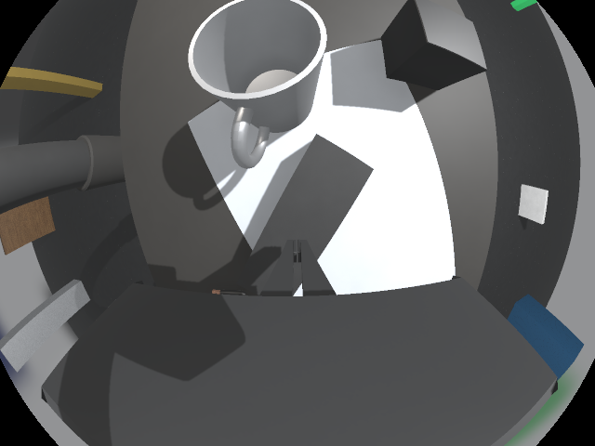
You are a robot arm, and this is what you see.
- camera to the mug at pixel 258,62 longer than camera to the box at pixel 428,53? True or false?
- true
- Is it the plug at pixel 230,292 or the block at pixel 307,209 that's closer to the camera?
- the block
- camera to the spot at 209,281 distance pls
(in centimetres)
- 24.3cm
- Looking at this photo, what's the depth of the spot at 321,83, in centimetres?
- 17.4cm
